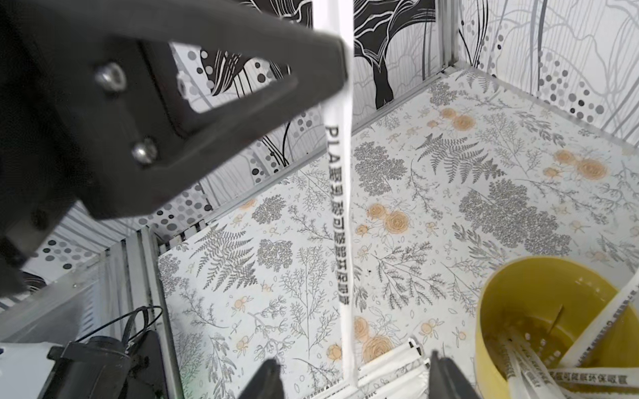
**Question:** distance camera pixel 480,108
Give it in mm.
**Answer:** 614 mm.

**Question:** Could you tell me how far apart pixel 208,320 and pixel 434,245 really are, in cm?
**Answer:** 34.4 cm.

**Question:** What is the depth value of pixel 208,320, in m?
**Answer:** 0.524 m.

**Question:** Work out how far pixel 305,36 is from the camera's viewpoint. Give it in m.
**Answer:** 0.099 m.

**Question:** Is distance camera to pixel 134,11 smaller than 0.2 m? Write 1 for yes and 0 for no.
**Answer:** 1

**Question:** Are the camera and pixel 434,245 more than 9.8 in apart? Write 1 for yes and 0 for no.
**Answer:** 1

